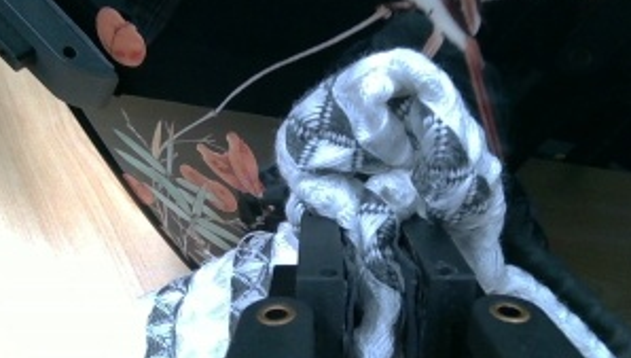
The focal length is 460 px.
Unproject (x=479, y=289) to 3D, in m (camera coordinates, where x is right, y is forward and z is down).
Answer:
(0.027, 0.074, 0.018)

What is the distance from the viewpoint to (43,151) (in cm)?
23.2

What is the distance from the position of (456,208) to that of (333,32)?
0.040 metres

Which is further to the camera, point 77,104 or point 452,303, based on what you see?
point 77,104

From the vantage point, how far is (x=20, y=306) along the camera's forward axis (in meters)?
0.194

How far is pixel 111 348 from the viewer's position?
186mm

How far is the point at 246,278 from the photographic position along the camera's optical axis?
101 millimetres

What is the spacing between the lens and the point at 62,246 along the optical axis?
208 millimetres

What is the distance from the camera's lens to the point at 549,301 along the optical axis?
0.094 metres

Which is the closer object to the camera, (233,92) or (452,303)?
(452,303)

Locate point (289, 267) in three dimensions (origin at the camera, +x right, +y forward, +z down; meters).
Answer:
(-0.005, 0.088, 0.017)

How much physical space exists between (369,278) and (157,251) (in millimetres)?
148

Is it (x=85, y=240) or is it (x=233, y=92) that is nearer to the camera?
(x=233, y=92)

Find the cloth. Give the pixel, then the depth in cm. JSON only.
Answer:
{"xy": [386, 147], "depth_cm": 8.7}

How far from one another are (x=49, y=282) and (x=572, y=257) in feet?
0.661

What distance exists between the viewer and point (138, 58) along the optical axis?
0.418 feet

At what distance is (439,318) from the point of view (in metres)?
0.073

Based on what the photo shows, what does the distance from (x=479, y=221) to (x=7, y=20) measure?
0.128 m
